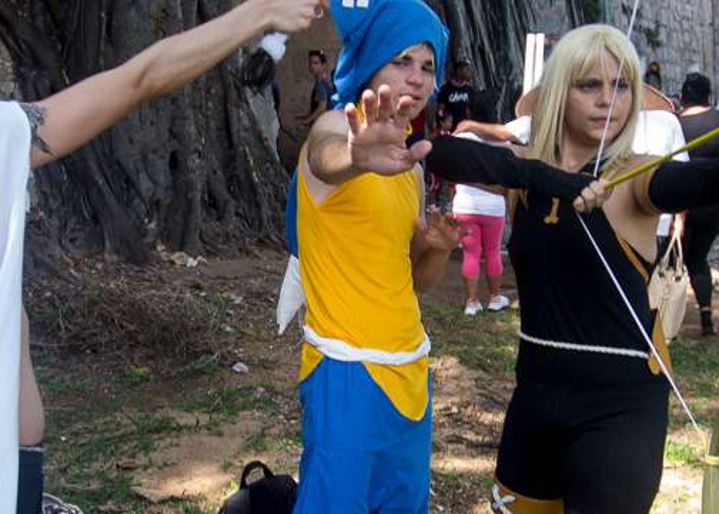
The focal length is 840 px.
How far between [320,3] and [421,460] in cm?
124

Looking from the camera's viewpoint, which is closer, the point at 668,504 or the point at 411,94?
the point at 411,94

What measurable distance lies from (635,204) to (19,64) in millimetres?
6865

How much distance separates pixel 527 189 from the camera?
2.09 m

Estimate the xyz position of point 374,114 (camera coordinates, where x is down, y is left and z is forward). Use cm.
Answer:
(-30, -3, 188)

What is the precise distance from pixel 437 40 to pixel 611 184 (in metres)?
0.67

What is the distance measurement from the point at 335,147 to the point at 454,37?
11623 mm

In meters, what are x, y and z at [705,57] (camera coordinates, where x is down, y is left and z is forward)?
(-5.98, -10.58, 27.20)

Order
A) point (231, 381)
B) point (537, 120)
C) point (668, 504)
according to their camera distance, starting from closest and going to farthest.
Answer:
point (537, 120), point (668, 504), point (231, 381)

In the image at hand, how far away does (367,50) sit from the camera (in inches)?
86.6

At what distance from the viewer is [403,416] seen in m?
2.24

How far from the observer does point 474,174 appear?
6.88ft

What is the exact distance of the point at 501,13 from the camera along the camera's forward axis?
1403 centimetres

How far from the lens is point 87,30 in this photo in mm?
7858

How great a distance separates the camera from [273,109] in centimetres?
1032

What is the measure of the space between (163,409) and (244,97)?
532cm

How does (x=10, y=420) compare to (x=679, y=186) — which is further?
(x=679, y=186)

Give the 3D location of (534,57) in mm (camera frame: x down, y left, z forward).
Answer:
(-900, -799, 4048)

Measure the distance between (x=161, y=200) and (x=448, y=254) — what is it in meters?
6.17

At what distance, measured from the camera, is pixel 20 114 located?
5.15ft

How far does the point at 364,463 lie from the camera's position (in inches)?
84.9

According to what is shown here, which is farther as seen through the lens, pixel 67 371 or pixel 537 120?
pixel 67 371

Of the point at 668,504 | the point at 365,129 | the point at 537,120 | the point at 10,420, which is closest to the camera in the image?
the point at 10,420
